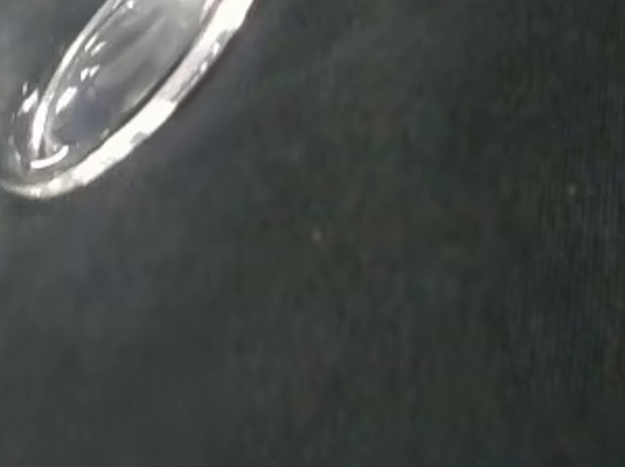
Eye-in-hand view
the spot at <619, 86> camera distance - 116 mm.
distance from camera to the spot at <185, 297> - 150 mm.
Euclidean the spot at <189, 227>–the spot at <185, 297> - 13 mm.
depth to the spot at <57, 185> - 196 mm.
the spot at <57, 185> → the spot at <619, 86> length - 105 mm.
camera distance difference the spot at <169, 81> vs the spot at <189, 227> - 27 mm.
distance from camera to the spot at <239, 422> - 127 mm.
